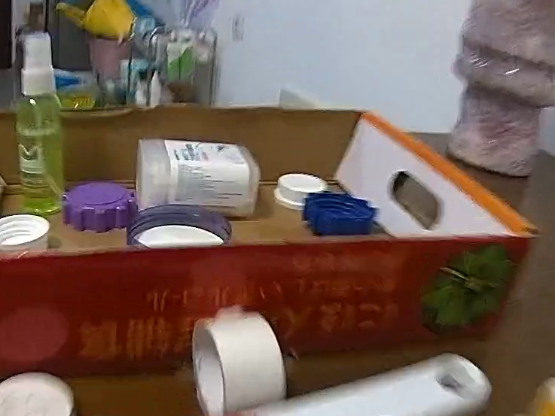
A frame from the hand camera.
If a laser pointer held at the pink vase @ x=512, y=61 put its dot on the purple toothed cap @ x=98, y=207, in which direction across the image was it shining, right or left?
Left
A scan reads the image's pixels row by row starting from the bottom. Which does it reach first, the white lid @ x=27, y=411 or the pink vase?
The white lid
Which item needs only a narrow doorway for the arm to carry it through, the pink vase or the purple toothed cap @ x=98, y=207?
The purple toothed cap
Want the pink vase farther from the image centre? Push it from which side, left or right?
Left
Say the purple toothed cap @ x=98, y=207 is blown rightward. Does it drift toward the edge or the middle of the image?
The middle
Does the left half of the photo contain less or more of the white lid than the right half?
More
